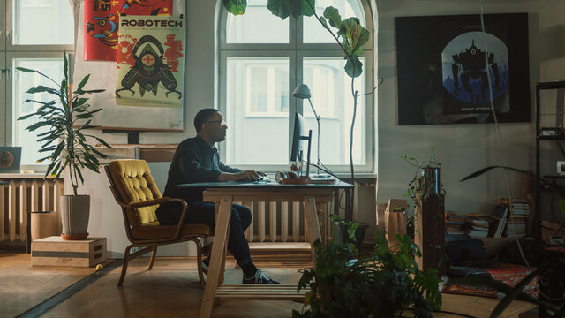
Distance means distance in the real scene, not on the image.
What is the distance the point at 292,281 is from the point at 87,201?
6.23ft

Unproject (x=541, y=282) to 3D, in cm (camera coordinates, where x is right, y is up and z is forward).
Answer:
(96, -46, 155)

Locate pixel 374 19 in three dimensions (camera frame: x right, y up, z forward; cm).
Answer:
(95, 143, 428)

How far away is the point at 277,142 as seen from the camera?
4.40 meters

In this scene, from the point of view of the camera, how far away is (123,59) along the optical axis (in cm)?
407

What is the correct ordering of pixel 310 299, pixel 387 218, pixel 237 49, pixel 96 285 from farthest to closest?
1. pixel 237 49
2. pixel 387 218
3. pixel 96 285
4. pixel 310 299

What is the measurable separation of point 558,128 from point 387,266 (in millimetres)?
2814

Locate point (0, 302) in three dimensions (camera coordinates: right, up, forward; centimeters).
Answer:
(-171, -87, 252)

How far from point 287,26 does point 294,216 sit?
77.8 inches

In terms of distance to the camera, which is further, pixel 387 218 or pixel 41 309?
pixel 387 218

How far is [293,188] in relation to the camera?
2211 mm

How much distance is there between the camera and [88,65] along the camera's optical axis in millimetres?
4098

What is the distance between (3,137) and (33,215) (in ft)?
3.77

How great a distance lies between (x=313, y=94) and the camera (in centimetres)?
436

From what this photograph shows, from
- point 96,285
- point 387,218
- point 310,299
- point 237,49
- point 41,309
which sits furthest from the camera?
point 237,49

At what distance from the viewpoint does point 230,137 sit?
4418mm

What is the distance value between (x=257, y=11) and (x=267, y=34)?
0.26 m

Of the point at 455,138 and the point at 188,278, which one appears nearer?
the point at 188,278

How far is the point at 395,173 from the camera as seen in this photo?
409cm

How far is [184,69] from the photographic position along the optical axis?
4129 millimetres

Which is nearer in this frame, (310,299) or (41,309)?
(310,299)

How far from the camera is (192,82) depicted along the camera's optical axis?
13.6 ft

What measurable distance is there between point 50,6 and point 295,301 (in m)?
4.11
